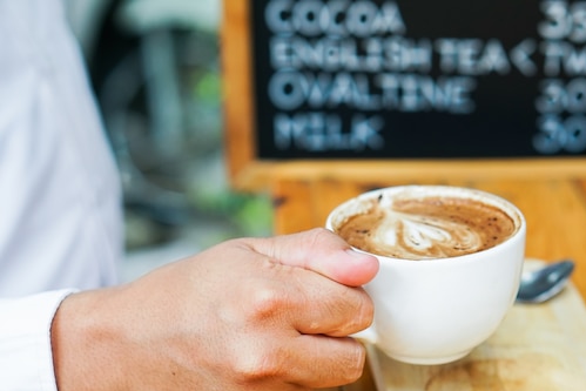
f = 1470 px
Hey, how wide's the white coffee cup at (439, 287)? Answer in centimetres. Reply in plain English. The width of the white coffee cup at (439, 287) is 8.9 cm.
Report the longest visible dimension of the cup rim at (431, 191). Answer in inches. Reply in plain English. The estimated length of the cup rim at (431, 191) is 3.8 in.
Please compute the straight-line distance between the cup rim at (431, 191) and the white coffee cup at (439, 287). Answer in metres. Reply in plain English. The direct distance between the cup rim at (431, 191) and the white coffee cup at (439, 287) works out to 0.096 m.
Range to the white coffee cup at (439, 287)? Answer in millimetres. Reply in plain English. The camera is separated from the white coffee cup at (439, 287) by 657 mm.
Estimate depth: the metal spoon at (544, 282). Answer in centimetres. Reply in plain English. In camera coordinates, the metal spoon at (544, 282) has a depth of 78.8 cm.
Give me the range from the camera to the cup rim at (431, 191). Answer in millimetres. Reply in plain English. The camera is separated from the cup rim at (431, 191) by 741 mm.
